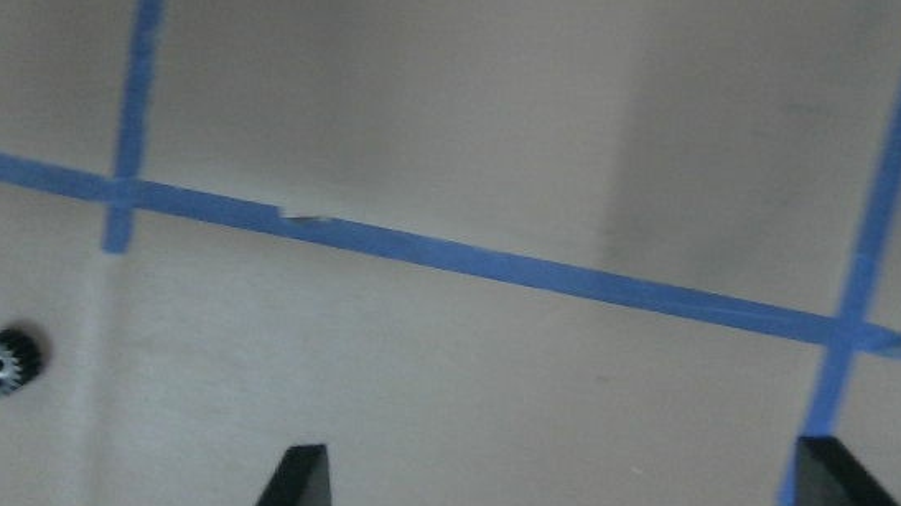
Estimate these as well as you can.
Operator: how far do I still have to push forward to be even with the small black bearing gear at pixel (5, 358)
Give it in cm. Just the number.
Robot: 10.6
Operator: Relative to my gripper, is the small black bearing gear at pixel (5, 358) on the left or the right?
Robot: left
